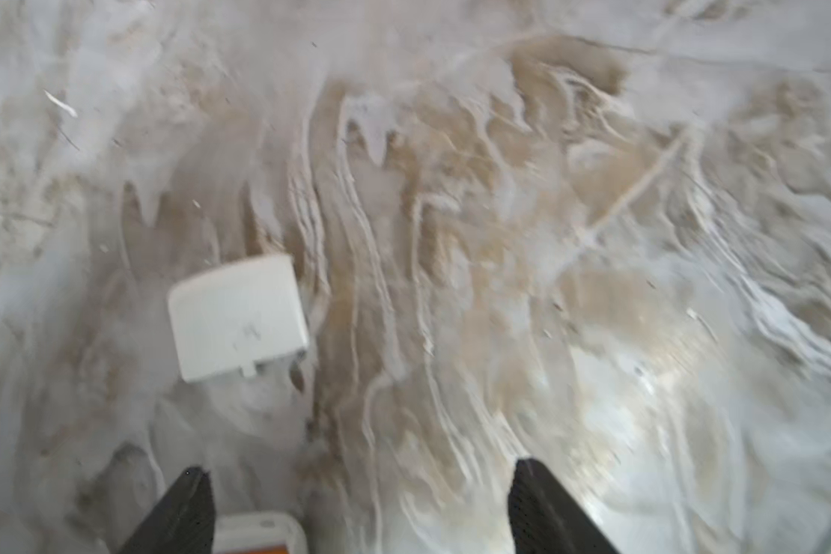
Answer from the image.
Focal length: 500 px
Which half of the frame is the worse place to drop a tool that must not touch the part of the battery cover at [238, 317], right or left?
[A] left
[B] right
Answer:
[A] left
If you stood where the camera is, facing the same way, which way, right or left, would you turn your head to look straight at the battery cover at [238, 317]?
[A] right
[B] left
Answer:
[B] left
